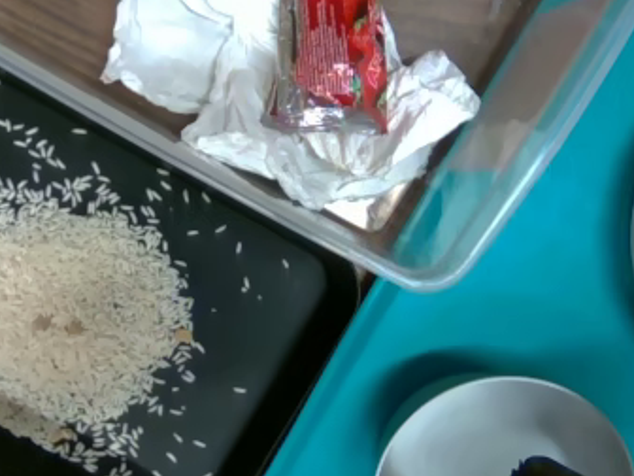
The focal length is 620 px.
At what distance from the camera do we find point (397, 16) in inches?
12.50

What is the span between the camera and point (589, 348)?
0.342m

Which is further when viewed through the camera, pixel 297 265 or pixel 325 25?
pixel 297 265

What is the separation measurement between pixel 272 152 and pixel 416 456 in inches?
7.15

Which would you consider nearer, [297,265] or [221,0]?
[221,0]

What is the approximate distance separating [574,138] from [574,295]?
0.263ft

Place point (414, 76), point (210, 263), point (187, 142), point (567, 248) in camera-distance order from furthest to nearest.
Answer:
point (567, 248) > point (210, 263) > point (414, 76) > point (187, 142)

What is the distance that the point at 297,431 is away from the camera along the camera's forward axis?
317mm

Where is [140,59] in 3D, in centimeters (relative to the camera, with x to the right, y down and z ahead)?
(-8.4, -8.4, 28.4)

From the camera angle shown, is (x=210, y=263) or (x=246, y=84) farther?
(x=210, y=263)

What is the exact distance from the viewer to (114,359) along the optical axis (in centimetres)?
31.4

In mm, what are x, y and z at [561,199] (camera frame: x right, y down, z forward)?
(122, -19, 335)

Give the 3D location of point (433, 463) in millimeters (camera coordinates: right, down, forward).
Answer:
(61, 121, 336)

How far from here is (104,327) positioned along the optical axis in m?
0.311

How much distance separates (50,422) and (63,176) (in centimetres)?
13.4

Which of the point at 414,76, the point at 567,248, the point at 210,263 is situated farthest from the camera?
the point at 567,248

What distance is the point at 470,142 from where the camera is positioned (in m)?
0.297

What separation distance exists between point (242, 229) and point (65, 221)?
9.3 cm

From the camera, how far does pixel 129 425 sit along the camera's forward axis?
0.319m

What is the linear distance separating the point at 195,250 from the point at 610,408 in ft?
0.770

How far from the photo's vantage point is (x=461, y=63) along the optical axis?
32.2 centimetres

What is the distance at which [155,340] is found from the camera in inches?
12.43

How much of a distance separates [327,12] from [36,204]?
172 millimetres
